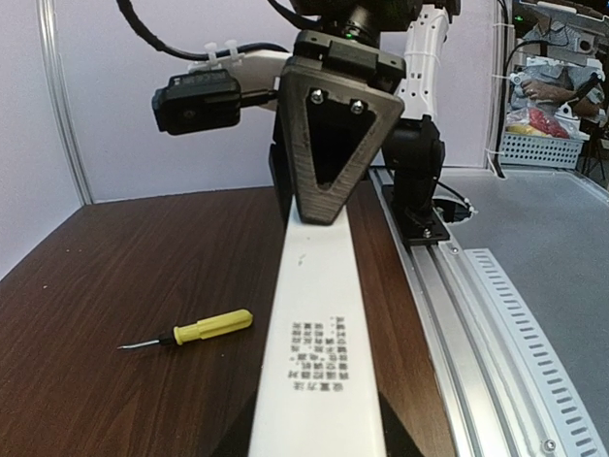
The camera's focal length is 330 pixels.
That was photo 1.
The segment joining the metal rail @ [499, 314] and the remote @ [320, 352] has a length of 11.7 inches.
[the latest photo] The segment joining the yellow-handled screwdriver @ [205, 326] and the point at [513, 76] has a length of 28.9 inches.
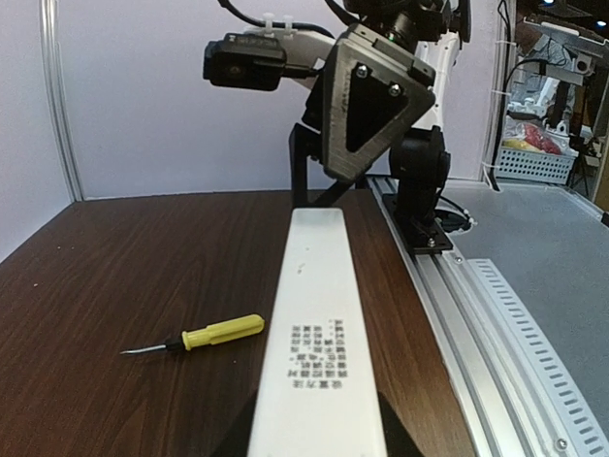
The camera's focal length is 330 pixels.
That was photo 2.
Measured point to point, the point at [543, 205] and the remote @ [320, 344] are 28.1 inches apart.
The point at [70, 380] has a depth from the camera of 9.5 inches.
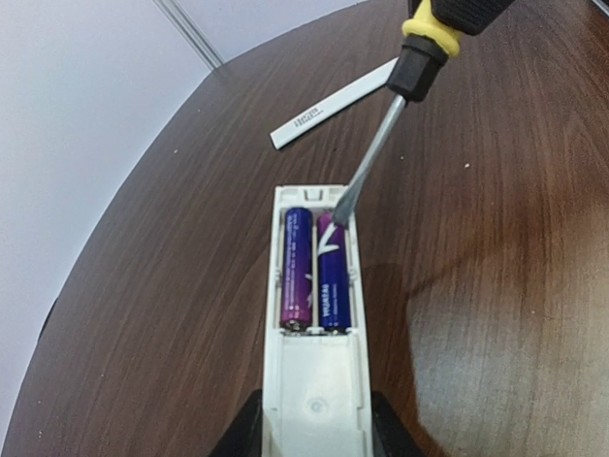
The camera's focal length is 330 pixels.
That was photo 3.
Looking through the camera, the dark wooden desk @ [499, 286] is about 4.6 inches away.
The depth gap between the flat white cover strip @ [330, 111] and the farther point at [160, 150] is 9.4 inches.
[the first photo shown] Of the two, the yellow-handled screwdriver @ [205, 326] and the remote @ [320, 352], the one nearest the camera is the remote.
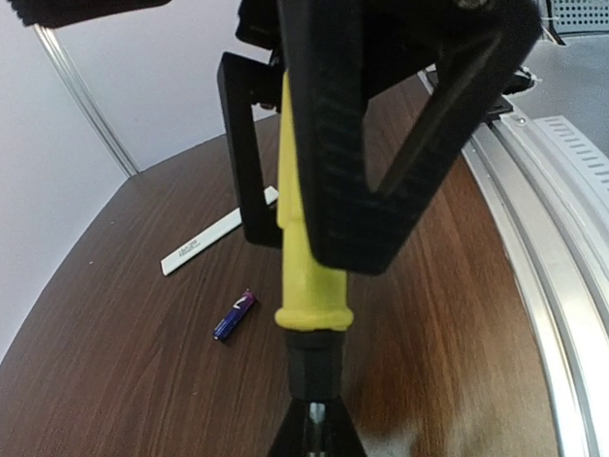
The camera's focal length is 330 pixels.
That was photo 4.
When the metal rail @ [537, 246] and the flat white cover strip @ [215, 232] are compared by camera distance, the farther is the flat white cover strip.
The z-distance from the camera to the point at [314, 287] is 2.9 inches.
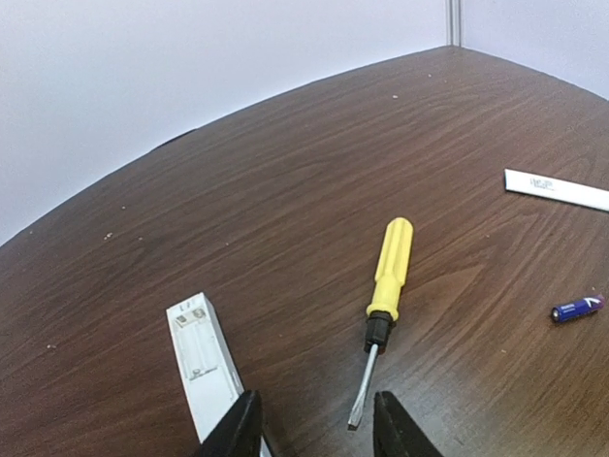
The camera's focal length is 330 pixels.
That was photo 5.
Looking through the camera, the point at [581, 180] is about 9.5 inches away.
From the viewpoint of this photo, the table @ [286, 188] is 12.3 inches away.
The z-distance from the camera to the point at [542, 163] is 10.7 inches.
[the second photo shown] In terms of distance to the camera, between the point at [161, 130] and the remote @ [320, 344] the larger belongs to the point at [161, 130].
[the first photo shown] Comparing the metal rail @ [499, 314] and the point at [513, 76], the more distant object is the point at [513, 76].
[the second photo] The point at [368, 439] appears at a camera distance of 2.3 inches.
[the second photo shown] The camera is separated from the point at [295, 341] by 3.5 inches.
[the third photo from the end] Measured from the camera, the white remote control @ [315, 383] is 3.1 inches away.
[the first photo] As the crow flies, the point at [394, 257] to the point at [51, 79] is 34.4 inches.
